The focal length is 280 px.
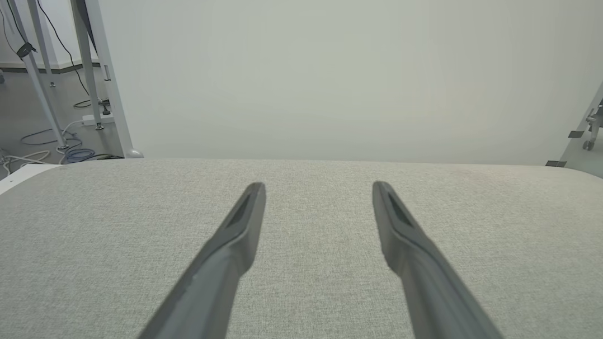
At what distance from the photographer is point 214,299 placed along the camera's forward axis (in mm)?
66

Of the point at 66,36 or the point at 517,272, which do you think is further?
the point at 66,36

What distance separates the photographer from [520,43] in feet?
1.915

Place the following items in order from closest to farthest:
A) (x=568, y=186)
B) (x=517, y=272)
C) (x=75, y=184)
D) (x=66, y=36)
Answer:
1. (x=517, y=272)
2. (x=75, y=184)
3. (x=568, y=186)
4. (x=66, y=36)

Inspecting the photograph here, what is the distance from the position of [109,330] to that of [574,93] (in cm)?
98.0

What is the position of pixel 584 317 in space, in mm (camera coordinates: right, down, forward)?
(260, 136, 228)

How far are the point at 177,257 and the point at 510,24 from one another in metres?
0.760

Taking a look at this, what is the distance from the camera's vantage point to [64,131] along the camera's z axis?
4.571ft

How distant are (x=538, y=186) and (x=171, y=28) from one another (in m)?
0.768

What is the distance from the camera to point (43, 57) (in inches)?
84.83

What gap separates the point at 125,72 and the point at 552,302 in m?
0.826

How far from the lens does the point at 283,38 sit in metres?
0.587

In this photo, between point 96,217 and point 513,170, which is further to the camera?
point 513,170

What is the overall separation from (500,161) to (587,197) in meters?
0.324

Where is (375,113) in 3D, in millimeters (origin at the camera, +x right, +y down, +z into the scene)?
(181, -139, 669)

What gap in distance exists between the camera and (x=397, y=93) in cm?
64.4

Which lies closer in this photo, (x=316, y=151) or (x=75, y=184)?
(x=75, y=184)

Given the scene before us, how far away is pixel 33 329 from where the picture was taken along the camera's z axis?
199 mm

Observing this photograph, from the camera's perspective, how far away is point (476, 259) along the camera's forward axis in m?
0.280

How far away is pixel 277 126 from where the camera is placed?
27.17 inches

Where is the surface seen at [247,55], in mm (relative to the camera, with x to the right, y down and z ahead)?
(-119, -252, 606)

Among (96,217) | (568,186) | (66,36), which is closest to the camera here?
(96,217)

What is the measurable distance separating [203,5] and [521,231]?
0.668m
